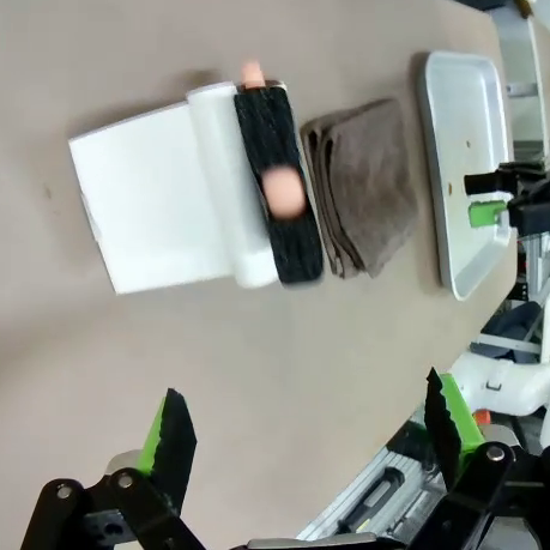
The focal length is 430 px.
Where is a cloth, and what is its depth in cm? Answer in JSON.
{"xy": [355, 151], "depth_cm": 41.7}
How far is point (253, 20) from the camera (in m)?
0.313
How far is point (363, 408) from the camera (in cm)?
50.8
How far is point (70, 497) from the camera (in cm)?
8.6
